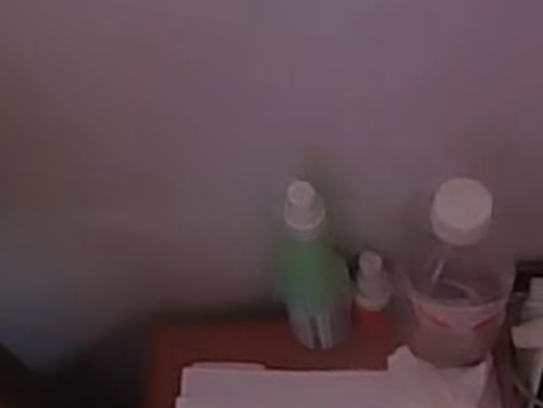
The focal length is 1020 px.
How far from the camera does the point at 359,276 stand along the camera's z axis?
628 millimetres

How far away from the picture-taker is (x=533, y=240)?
2.209 feet

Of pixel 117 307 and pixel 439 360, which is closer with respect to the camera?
pixel 439 360

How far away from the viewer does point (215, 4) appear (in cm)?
72.7

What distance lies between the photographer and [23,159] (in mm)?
663

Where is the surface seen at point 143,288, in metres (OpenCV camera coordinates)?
(-0.089, 0.058, 0.719)

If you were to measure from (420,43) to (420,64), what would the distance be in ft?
0.050

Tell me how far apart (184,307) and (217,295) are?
0.080 feet

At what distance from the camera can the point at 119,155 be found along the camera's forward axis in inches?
27.45

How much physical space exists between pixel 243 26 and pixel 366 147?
125 mm

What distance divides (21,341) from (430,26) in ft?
1.188

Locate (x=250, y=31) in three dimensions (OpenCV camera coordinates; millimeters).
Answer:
(-15, -124, 735)

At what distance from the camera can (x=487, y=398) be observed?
0.640 meters

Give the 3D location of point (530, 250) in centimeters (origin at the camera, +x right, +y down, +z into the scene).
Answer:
(17.1, 3.1, 67.0)

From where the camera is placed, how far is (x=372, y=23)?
2.433 ft

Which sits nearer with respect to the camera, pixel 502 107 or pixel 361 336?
pixel 361 336

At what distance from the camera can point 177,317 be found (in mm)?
730

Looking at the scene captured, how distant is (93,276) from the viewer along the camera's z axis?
2.312 feet

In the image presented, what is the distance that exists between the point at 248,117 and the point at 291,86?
4.1cm
